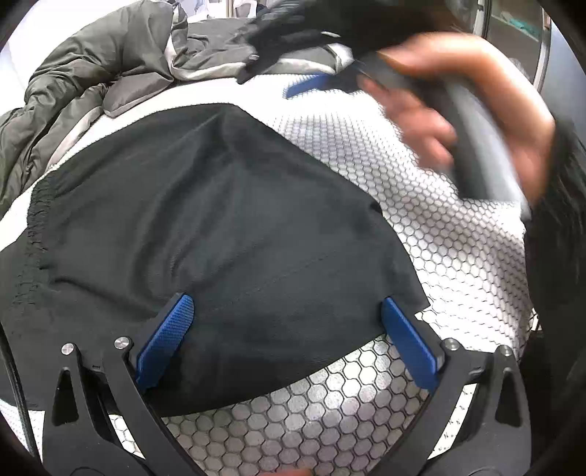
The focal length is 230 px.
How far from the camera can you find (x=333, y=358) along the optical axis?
0.378 feet

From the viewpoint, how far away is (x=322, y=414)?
9.0cm

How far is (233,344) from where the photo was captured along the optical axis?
0.384 feet

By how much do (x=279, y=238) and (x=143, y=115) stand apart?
44.6cm

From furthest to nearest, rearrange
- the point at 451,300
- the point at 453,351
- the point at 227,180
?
the point at 227,180 → the point at 451,300 → the point at 453,351

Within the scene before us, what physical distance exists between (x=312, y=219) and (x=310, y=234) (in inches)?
0.50

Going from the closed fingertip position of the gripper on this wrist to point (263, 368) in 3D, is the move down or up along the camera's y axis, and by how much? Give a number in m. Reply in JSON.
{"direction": "down", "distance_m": 0.040}

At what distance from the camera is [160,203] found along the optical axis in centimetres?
15.8

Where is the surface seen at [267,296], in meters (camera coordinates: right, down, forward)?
(-0.012, 0.037, 0.135)

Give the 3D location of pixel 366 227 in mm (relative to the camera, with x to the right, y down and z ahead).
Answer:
(58, -7, 158)

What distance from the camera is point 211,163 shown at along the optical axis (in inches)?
7.31

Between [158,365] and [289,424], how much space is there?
0.071 metres

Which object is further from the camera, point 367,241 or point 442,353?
point 367,241

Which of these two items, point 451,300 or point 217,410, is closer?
point 217,410

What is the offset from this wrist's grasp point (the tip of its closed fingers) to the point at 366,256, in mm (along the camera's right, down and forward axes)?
(54, -21, 16)

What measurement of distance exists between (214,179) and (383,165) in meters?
0.182

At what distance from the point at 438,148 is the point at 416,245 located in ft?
0.276

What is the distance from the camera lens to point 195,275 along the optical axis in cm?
13.8

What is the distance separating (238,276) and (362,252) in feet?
0.275

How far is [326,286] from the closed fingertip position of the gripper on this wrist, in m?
0.026

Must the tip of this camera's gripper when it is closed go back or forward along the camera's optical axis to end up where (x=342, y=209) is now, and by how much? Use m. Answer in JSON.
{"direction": "forward", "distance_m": 0.036}

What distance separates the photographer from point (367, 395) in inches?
3.74

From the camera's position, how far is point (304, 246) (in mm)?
152

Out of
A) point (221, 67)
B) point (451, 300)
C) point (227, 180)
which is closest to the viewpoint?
point (451, 300)

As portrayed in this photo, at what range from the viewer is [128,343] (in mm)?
67

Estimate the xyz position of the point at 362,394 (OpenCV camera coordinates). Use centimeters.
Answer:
(4.1, 8.6, 9.6)

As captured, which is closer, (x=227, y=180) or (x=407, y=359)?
(x=407, y=359)
